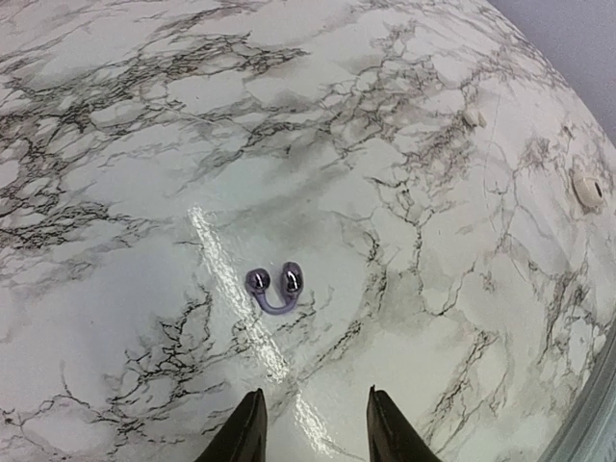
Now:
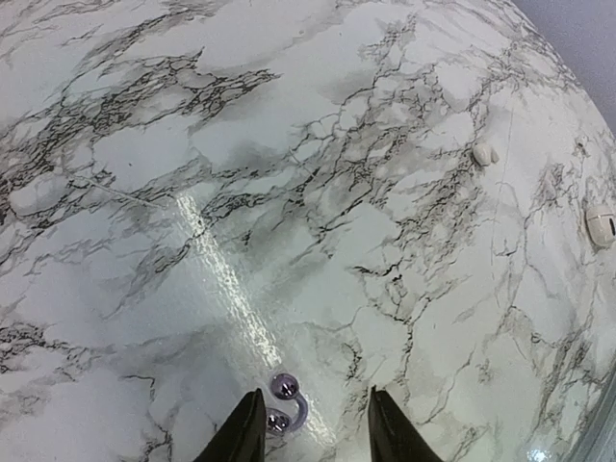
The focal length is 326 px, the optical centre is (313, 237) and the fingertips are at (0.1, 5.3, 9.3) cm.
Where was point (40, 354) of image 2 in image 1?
[101, 226]
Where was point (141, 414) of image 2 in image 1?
[186, 276]
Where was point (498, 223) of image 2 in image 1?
[488, 169]
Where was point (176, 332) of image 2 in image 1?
[227, 209]
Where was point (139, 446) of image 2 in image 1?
[179, 306]
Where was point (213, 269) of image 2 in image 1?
[260, 167]
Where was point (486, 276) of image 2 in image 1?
[481, 205]
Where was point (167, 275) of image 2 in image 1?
[224, 169]
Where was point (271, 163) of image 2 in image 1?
[306, 105]
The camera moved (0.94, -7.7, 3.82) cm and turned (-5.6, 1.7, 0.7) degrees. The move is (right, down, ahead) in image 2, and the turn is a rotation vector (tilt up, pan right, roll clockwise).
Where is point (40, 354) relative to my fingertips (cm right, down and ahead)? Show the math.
In image 1: (101, 226)
Lens distortion: too large to triangulate
Depth ≈ 11.3 cm
Right of the camera ≈ -13.4 cm
Down from the camera ≈ 5.7 cm
From the fingertips = (right, down, depth) - fingertips = (-13.4, 5.7, 11.3) - (0.1, 5.3, 9.3) = (-13.5, 0.4, 2.0) cm
If I closed now, would that point be between the fingertips? no
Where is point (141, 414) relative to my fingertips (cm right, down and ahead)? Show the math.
In image 1: (186, 276)
Lens distortion: too large to triangulate
Depth ≈ 12.1 cm
Right of the camera ≈ -8.0 cm
Down from the camera ≈ 8.2 cm
From the fingertips = (right, down, depth) - fingertips = (-8.0, 8.2, 12.1) - (0.1, 5.3, 9.3) = (-8.1, 2.9, 2.8) cm
If I closed now, would that point be between the fingertips? no
